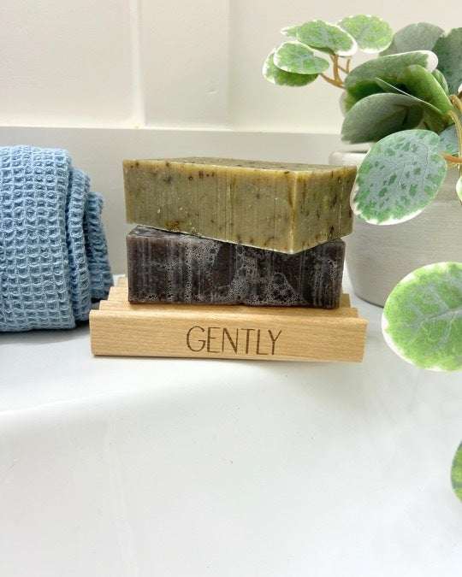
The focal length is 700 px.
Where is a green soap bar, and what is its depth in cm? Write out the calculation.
Location: (241, 201)
Endpoints: (125, 191), (351, 211)
Apparent size = sqrt((351 - 125)**2 + (211 - 191)**2) = 227 px
Real size ~ 9.3 cm
Depth = focal length * real size / apparent size = 700 * 9.3 / 227 = 28.7 cm
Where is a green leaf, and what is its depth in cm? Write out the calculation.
Location: (398, 177)
Endpoints: (364, 220), (434, 132)
Apparent size = sqrt((434 - 364)**2 + (220 - 132)**2) = 112 px
Real size ~ 4.2 cm
Depth = focal length * real size / apparent size = 700 * 4.2 / 112 = 26.2 cm
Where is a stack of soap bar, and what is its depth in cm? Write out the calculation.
Location: (237, 232)
Endpoints: (134, 230), (346, 233)
Apparent size = sqrt((346 - 134)**2 + (233 - 230)**2) = 212 px
Real size ~ 8.9 cm
Depth = focal length * real size / apparent size = 700 * 8.9 / 212 = 29.4 cm
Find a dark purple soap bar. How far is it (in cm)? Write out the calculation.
Location: (229, 272)
Endpoints: (128, 265), (340, 280)
Apparent size = sqrt((340 - 128)**2 + (280 - 265)**2) = 213 px
Real size ~ 9.1 cm
Depth = focal length * real size / apparent size = 700 * 9.1 / 213 = 29.9 cm
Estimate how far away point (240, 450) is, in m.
0.285
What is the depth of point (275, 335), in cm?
29.2
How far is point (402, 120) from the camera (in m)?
0.306
